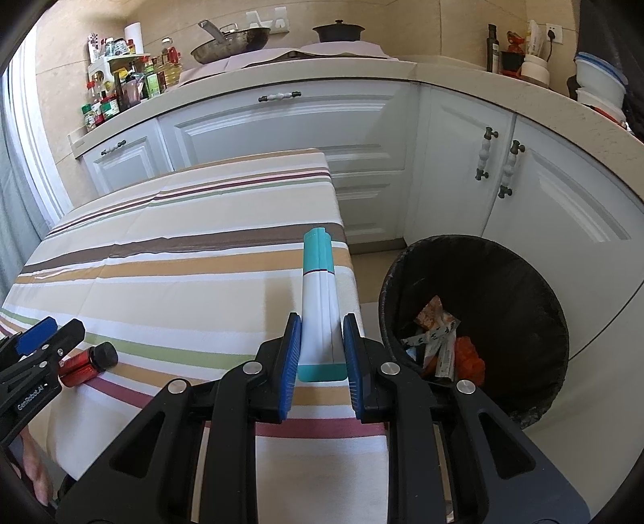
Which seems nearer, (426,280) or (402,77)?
(426,280)

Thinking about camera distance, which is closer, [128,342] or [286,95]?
[128,342]

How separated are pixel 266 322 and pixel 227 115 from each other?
26.65 inches

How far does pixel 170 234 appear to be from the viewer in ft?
0.845

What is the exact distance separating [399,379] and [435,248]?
0.966ft

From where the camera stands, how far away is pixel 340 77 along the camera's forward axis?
0.557m

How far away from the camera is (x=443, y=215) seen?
646 mm

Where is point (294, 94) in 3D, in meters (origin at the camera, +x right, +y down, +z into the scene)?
(-0.077, -0.451, 0.566)

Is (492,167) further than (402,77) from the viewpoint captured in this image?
No

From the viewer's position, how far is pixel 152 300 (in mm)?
186

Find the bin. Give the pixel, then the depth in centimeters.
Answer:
(519, 290), 28.8 centimeters

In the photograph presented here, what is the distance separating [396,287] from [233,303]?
205mm

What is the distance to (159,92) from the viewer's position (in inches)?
25.89

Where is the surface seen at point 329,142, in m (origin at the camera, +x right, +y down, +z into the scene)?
(0.018, -0.360, 0.704)

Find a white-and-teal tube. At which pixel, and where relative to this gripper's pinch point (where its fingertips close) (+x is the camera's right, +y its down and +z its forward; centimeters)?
(317,306), offset (-0.4, -1.3, -0.6)

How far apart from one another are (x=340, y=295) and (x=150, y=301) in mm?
171

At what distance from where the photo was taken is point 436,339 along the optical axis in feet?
1.163

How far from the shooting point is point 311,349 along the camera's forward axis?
110 millimetres

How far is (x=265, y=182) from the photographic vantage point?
331 millimetres
